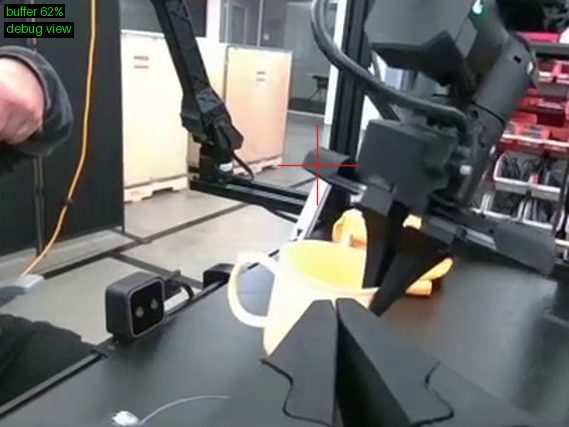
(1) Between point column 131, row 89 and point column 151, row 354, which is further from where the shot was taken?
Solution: point column 131, row 89
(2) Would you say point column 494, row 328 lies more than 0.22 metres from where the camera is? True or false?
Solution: true
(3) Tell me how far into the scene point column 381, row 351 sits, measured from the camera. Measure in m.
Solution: about 0.08 metres
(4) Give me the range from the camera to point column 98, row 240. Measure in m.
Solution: about 2.94 metres
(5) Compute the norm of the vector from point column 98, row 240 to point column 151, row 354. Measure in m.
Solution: about 2.71 metres
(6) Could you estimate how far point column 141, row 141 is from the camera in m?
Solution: about 3.46 metres
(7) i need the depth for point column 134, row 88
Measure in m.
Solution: about 3.34 metres
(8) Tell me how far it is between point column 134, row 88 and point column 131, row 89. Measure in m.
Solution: about 0.03 metres
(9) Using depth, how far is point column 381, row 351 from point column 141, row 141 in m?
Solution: about 3.57 metres
